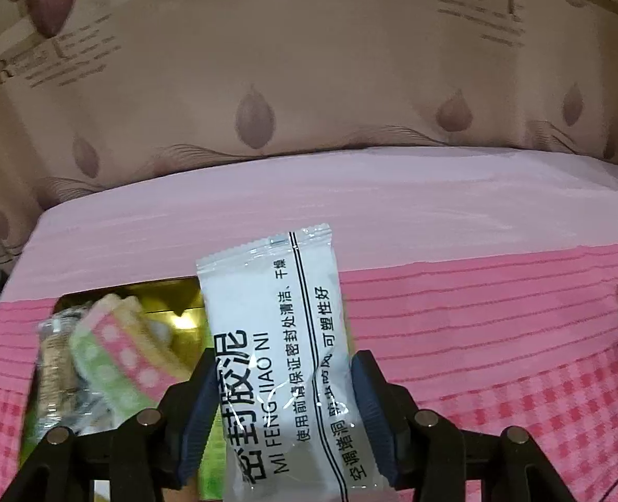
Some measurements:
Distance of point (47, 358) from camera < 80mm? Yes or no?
No.
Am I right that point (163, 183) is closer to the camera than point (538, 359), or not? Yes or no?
No.
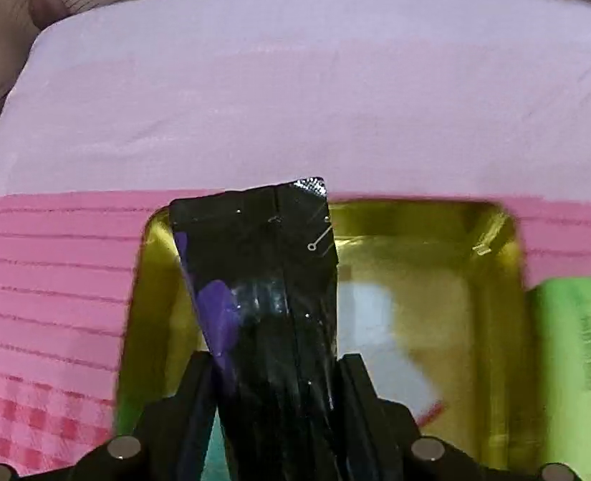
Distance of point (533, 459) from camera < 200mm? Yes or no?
Yes.
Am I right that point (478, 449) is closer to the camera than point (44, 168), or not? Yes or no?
Yes.
